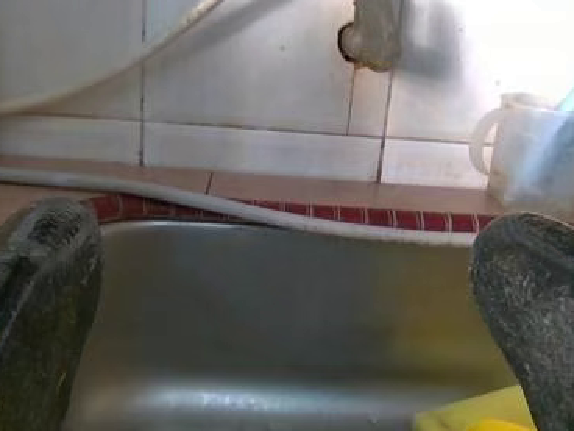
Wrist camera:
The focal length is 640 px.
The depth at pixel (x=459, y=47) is 48 cm.
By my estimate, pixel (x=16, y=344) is 7 cm from the camera.
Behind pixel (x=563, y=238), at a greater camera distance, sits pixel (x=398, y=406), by 38 cm.
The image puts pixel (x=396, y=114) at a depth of 49 cm.
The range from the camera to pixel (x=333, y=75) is 48 cm.
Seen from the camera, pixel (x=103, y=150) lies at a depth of 49 cm.
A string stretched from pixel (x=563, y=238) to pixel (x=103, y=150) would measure 44 cm.
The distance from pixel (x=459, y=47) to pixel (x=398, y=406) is 27 cm.
